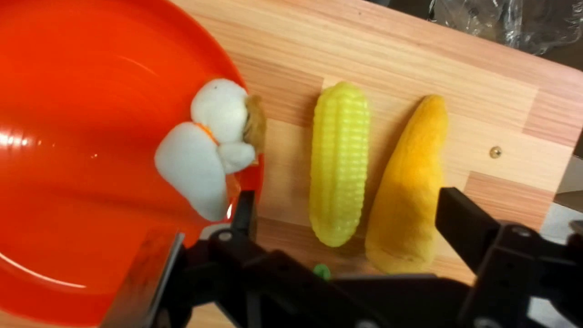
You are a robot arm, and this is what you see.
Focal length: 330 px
(1) How much more depth does the plate at (91, 182) have than the white toy at (193, 159)?
Solution: Compared with the white toy at (193, 159), the plate at (91, 182) is farther from the lens by 3.6 cm.
(2) Report the point-to-point distance between the white toy at (193, 159) and the spot at pixel (345, 53).
Solution: Measured point to point, the white toy at (193, 159) and the spot at pixel (345, 53) are 11.0 cm apart.
(3) Using depth, how far is the bench at (515, 114) from the plate at (91, 182)?
Solution: The distance of the bench at (515, 114) from the plate at (91, 182) is about 27.1 cm.
